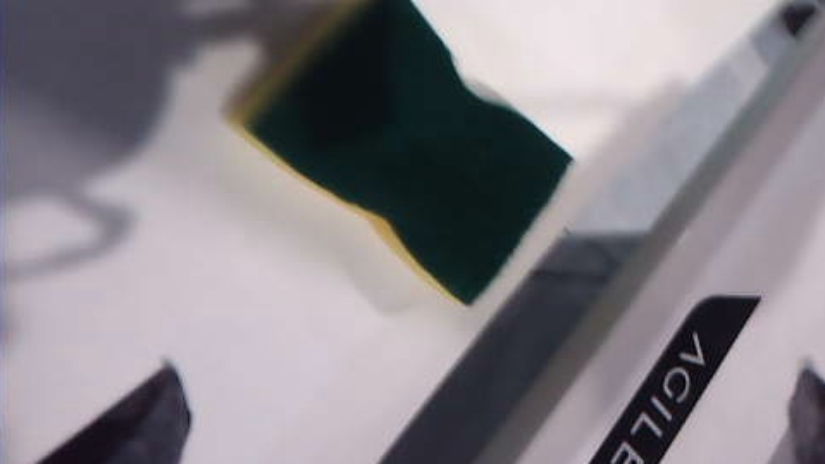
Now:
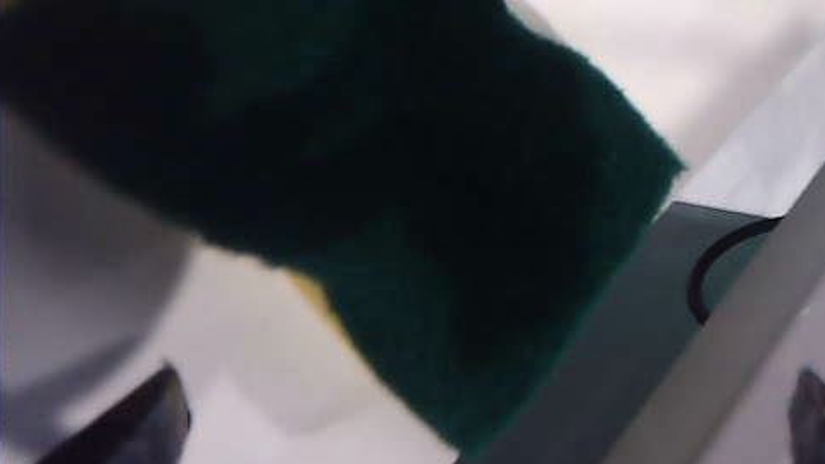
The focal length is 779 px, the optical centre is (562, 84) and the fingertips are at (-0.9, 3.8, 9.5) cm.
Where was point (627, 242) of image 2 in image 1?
[543, 199]
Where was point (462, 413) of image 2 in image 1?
[463, 279]
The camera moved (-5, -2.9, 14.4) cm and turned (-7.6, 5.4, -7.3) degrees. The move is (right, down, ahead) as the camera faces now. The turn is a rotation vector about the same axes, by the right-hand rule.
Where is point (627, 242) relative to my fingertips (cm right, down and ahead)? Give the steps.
Match in image 1: (543, 199)
Lens distortion: small
Without the rotation = (543, 199) rotated by (7.6, -5.4, 7.3) degrees = (462, 88)
Disparity in x = 462 − 627 = -165 px
Pixels from centre = 462 − 562 = -100 px
Depth = (focal length × move right − pixels from centre × move ahead) / disparity = (779 × (-5) − (-100) × 14.4) / (-165) = (-3895 − (-1440)) / (-165) = -2455 / (-165) = 14.9 cm
Right of the camera = (x − centre x) × depth / focal length = (627 − 562) × 14.9 / 779 = 1.2 cm
Down from the camera = (y − centre y) × depth / focal length = (242 − 84) × 14.9 / 779 = 3.0 cm
From the fingertips = (right, down, depth) − fingertips = (1.2, 3.0, 14.9) − (-0.9, 3.8, 9.5) = (2.1, -0.8, 5.4) cm
Between the fingers? no
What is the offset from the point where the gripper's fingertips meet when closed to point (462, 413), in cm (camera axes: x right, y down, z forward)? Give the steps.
Match in image 1: (463, 279)
Lens distortion: small
Without the rotation = (463, 279) rotated by (7.6, -5.4, 7.3) degrees = (373, 156)
Disparity in y = 156 − 413 = -257 px
Pixels from centre = 156 − 84 = 72 px
Depth = (focal length × move down − pixels from centre × move ahead) / disparity = (779 × (-2.9) − 72 × 14.4) / (-257) = (-2259.1 − 1036.8) / (-257) = -3295.9 / (-257) = 12.8 cm
Right of the camera = (x − centre x) × depth / focal length = (462 − 562) × 12.8 / 779 = -1.6 cm
Down from the camera = (y − centre y) × depth / focal length = (413 − 84) × 12.8 / 779 = 5.4 cm
From the fingertips = (right, down, depth) − fingertips = (-1.6, 5.4, 12.8) − (-0.9, 3.8, 9.5) = (-0.7, 1.6, 3.3) cm
Between the fingers? no
